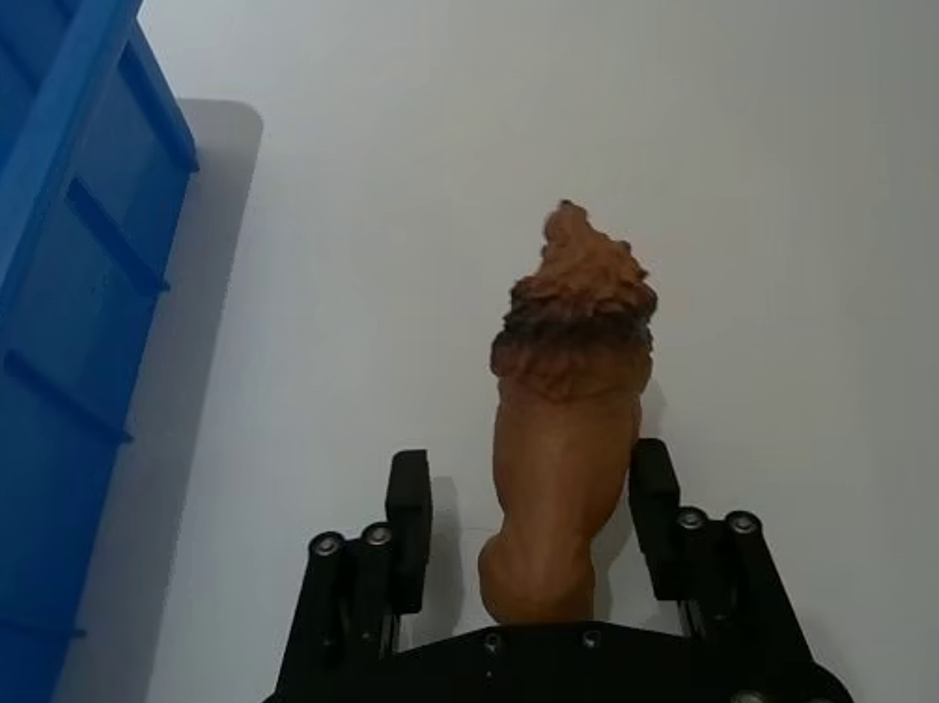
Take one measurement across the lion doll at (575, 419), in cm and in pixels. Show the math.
Physical size ~ 3.0 cm
Edge pixels: (497, 404), (638, 432)
Size in pixels = sqrt((638 - 497)**2 + (432 - 404)**2) = 144 px
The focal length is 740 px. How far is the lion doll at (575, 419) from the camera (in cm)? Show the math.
Distance = focal length * physical size / size in pixels = 740 * 3.0 / 144 = 15.4 cm
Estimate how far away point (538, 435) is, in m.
0.144
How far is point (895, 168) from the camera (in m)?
0.245
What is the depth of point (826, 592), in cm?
17.7
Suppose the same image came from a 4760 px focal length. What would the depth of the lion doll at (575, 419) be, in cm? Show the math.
Distance = focal length * physical size / size in pixels = 4760 * 3.0 / 144 = 99.2 cm
